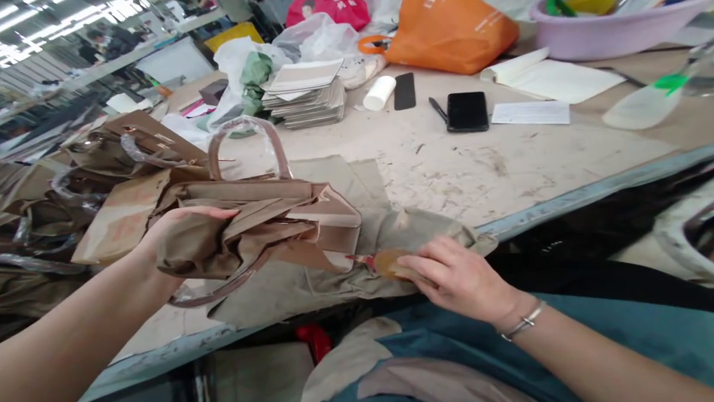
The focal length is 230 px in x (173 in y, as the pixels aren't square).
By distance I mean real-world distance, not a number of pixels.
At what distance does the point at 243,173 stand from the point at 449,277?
1.994ft

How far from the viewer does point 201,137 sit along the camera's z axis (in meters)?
0.785

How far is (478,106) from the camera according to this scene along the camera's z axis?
520mm

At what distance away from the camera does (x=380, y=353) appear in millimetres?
391

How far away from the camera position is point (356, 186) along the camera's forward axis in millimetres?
484

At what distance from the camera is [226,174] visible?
659mm

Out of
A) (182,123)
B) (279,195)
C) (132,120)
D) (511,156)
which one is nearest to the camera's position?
(279,195)

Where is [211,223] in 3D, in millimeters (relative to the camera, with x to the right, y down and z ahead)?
(-145, 30, 224)

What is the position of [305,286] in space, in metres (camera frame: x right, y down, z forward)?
(-0.085, 0.184, 0.378)

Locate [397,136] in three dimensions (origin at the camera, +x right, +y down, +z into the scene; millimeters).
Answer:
(93, -202, 549)

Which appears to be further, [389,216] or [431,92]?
[431,92]

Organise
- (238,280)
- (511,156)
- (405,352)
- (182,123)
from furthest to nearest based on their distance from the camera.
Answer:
(182,123) > (511,156) > (405,352) > (238,280)

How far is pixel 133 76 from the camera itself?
370.2 cm

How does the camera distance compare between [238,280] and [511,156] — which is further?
[511,156]

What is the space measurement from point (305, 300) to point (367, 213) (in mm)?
214

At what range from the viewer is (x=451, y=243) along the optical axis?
269mm

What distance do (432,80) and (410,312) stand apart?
2.458 ft

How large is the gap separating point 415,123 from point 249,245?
0.517 meters

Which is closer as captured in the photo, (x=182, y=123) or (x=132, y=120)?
(x=132, y=120)

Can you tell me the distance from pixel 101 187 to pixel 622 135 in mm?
1054

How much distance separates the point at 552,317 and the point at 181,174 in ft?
2.344

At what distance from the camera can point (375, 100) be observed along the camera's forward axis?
609 mm

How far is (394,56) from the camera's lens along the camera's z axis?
683 mm
